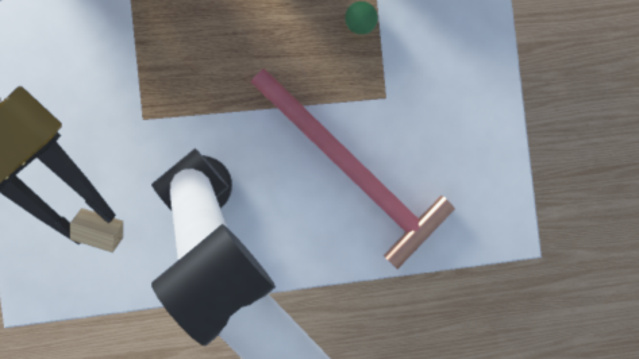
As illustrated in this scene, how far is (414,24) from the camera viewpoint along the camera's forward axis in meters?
1.261

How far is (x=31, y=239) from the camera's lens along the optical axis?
124.3 centimetres

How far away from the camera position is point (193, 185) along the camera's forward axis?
949 millimetres

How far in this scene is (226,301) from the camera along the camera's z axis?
644 millimetres

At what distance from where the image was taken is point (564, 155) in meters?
1.935

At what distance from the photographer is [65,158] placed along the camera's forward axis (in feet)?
3.397

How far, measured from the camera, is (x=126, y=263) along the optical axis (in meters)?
1.247

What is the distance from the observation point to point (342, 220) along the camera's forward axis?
4.124 ft
